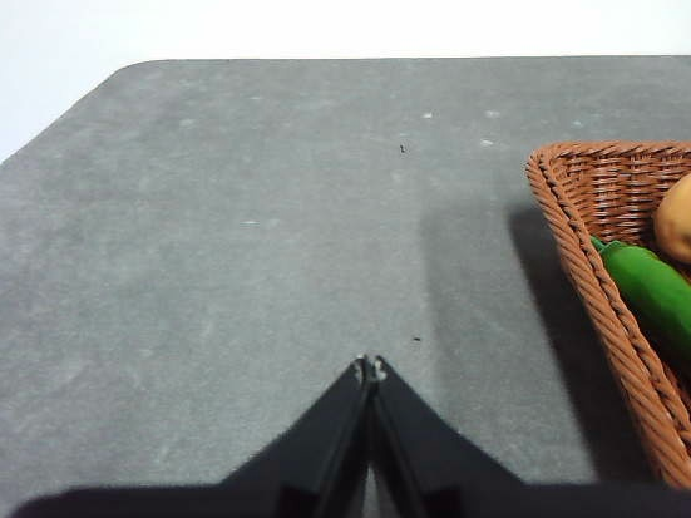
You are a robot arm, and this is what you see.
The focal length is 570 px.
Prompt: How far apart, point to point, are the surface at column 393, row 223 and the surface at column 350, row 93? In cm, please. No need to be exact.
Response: 27 centimetres.

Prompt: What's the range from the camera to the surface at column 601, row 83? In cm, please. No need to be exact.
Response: 62 centimetres.

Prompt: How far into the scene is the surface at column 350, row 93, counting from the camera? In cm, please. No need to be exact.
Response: 62 centimetres.

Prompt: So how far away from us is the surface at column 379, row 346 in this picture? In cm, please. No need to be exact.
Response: 30 centimetres.

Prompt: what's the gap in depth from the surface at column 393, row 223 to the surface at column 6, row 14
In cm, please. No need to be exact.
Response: 31 centimetres.

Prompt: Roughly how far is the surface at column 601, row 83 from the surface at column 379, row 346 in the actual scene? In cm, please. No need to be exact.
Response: 48 centimetres.

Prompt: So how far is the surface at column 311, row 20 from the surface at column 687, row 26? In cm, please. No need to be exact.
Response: 47 centimetres.

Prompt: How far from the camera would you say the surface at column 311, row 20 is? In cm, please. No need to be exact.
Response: 70 centimetres.

